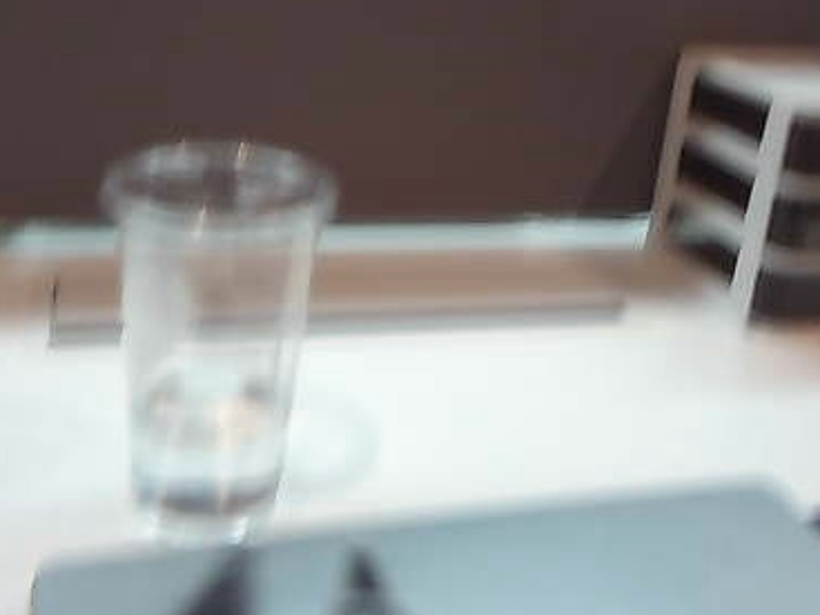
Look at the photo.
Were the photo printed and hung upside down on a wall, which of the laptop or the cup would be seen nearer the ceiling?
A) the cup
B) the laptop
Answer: B
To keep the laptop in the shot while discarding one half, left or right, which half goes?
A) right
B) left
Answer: B
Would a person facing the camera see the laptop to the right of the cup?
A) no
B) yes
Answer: A
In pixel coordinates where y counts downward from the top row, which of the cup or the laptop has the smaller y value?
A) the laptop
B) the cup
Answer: B
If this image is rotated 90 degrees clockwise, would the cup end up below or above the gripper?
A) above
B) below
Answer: A
